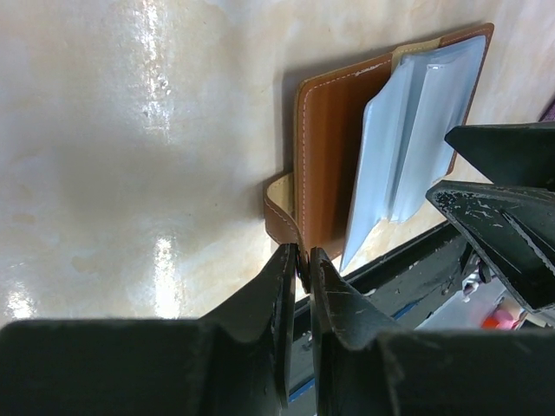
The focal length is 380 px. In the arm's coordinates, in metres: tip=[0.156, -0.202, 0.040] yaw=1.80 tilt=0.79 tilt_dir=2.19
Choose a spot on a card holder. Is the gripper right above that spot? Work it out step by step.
Card holder: pixel (308, 197)
Where the gripper would land: (257, 226)
Error right in the picture ≈ 0.024 m
Error up in the picture ≈ 0.008 m
Picture right, in the arm's axes = (cos(yaw), sin(yaw)) = (cos(1.80), sin(1.80)) = (-0.227, 0.974)
Picture up, in the arm's axes = (-sin(yaw), cos(yaw)) = (-0.974, -0.227)
Move = error right × picture right + error up × picture up = 0.024 × (-0.227, 0.974) + 0.008 × (-0.974, -0.227) = (-0.013, 0.022) m
New position = tip + move = (0.156, -0.202) + (-0.013, 0.022) = (0.143, -0.180) m
Distance to move = √((-0.013)² + 0.022²) = 0.026 m
Lined up (within 0.02 m)? 0.026 ≥ 0.02, so no
